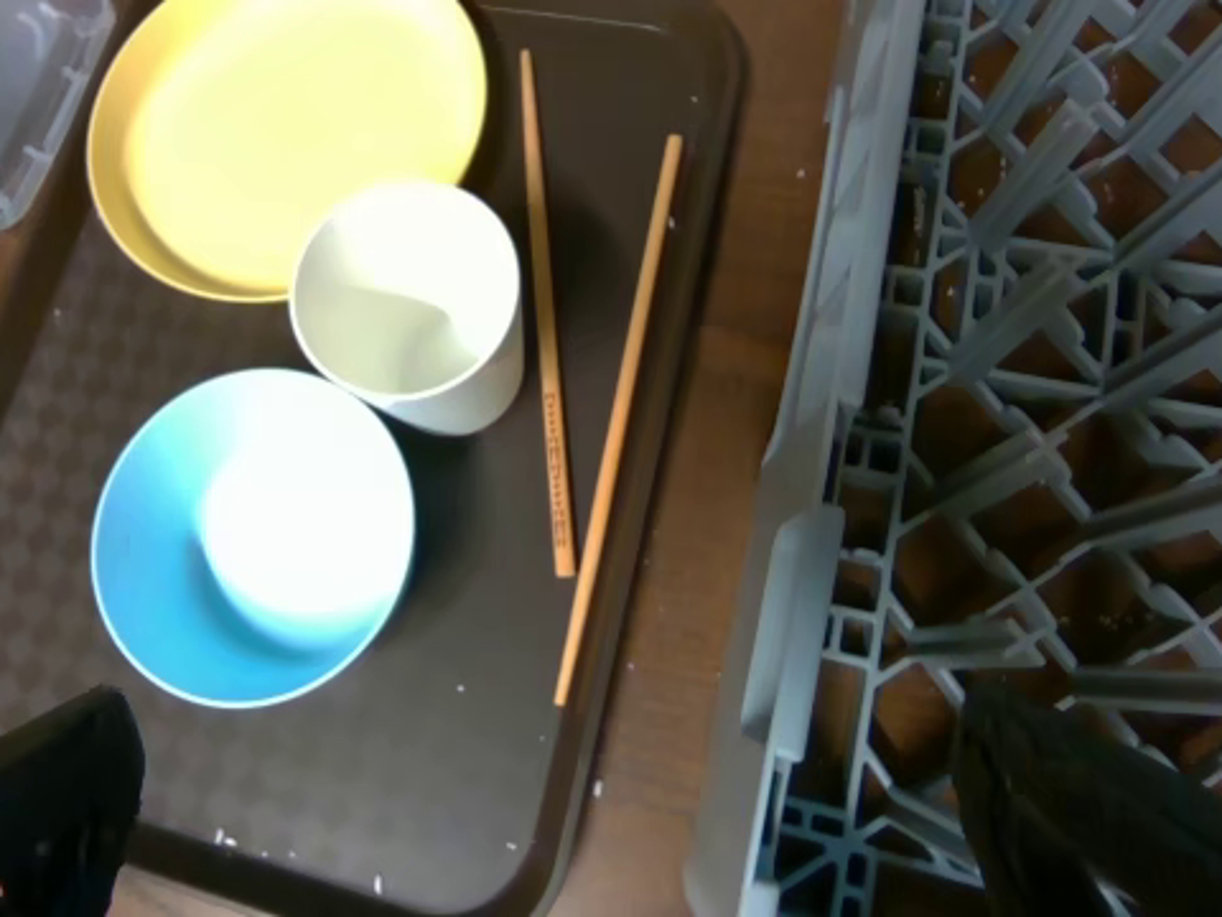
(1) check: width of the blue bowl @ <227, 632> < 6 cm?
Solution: Nope
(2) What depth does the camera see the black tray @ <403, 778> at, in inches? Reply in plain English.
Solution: The black tray @ <403, 778> has a depth from the camera of 12 in.
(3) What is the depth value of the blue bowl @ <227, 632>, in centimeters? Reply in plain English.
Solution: The distance between the lens and the blue bowl @ <227, 632> is 32 cm.
